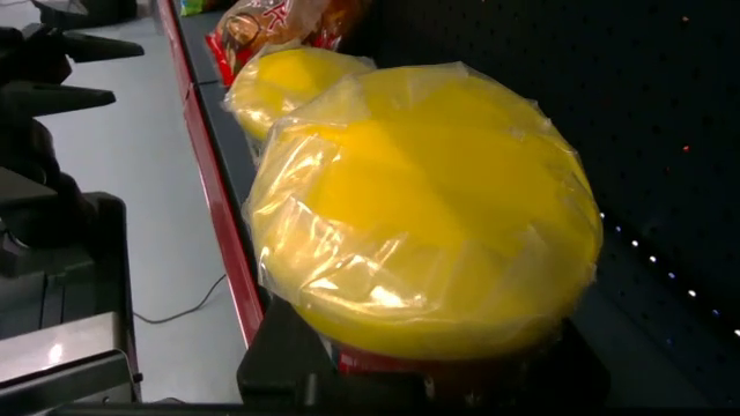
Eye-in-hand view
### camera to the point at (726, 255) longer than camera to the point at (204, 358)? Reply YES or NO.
NO

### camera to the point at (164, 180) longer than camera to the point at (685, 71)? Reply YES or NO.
YES

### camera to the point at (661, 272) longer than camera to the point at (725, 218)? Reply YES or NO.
YES

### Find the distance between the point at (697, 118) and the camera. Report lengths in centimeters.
25.5 cm

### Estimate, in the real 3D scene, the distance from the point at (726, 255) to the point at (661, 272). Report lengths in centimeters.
4.5 cm

